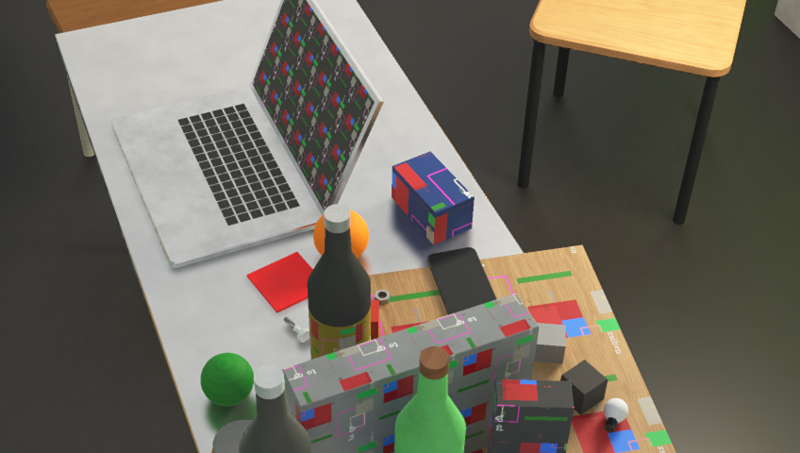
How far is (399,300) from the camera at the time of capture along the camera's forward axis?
5.571ft

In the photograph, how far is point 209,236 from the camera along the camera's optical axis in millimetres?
1767

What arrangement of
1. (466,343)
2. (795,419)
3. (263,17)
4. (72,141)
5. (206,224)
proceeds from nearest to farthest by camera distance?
(466,343)
(206,224)
(263,17)
(795,419)
(72,141)

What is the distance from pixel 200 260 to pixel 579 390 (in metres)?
0.571

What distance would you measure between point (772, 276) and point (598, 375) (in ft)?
4.458

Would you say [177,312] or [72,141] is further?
[72,141]

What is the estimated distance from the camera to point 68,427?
244.0 centimetres

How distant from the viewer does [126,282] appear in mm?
2728

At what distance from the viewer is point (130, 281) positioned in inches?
107.50

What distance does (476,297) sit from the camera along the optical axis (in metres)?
1.693

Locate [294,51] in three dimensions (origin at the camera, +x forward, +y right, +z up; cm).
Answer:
(189.3, -16.3, 27.0)

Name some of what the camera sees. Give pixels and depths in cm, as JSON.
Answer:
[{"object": "tile", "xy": [283, 281], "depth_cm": 171.6}, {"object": "ball", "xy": [226, 378], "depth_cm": 151.8}]

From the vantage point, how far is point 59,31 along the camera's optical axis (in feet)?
8.643

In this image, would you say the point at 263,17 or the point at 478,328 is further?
the point at 263,17

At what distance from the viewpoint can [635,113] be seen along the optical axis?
319.4 centimetres

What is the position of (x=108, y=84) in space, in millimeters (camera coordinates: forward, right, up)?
(2038, -484, 236)

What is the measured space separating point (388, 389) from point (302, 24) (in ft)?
2.389

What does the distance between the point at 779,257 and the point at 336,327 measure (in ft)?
5.447
